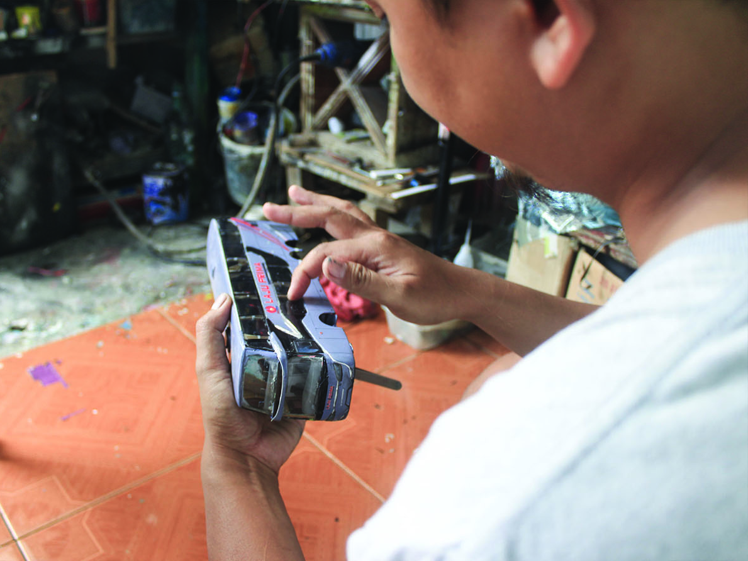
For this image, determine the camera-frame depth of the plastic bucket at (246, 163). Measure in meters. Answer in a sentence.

Seen from the camera, the plastic bucket at (246, 163) lies at a depth of 1.69 m.

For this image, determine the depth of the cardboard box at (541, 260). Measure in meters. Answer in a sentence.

Seen from the camera, the cardboard box at (541, 260) lies at a depth of 1.22 m.

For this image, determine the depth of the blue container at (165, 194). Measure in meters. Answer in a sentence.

Seen from the camera, the blue container at (165, 194) lies at a depth of 1.81 m.

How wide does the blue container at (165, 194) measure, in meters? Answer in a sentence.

The width across the blue container at (165, 194) works out to 0.14 m.

